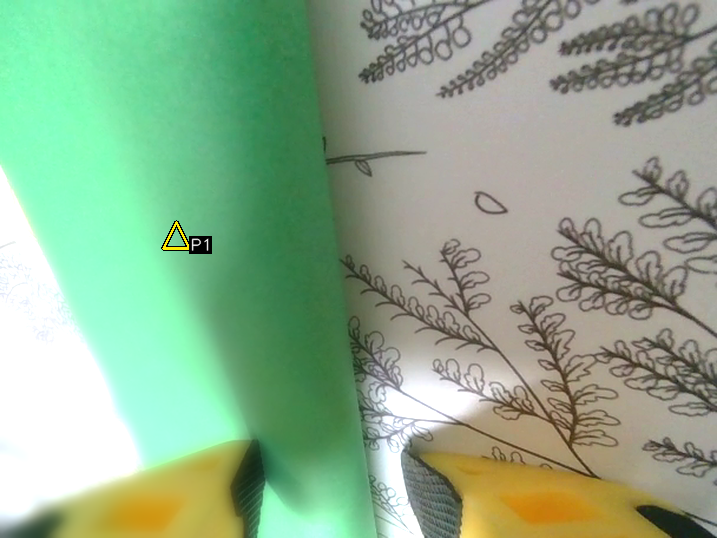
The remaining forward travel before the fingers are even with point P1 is 6 mm.
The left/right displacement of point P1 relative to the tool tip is 30 mm to the left.
